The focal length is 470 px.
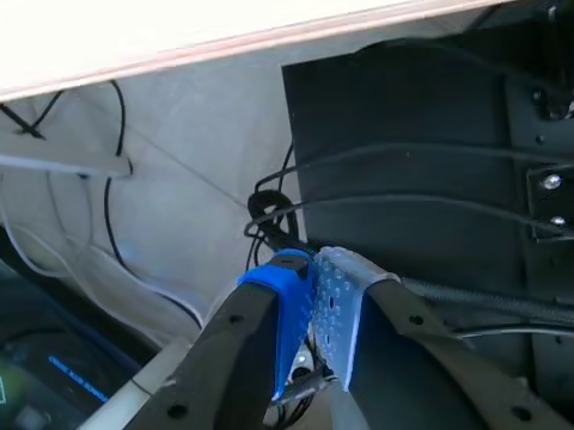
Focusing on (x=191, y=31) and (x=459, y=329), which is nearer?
(x=191, y=31)

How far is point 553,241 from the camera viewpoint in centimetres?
35.0

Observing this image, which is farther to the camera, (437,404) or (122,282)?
(122,282)

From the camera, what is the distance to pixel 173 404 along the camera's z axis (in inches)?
2.59

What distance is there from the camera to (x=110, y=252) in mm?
907

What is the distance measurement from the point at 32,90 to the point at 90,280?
84.1 cm

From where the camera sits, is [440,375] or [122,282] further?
[122,282]

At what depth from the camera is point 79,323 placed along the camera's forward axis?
2.644 ft

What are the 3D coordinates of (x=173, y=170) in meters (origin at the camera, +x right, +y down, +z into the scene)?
(-0.213, -0.084, 0.889)

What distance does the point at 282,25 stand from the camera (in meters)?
0.139

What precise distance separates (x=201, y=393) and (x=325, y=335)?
0.055 meters

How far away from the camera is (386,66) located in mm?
362

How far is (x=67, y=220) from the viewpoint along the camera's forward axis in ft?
2.992

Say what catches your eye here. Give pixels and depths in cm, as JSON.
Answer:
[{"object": "black box", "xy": [415, 167], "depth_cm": 36.4}]

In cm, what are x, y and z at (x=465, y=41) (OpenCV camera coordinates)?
(13.1, -12.7, 35.6)

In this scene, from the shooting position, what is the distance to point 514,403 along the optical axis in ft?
0.217

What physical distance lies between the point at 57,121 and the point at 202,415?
964 mm

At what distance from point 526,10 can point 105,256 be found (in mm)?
800
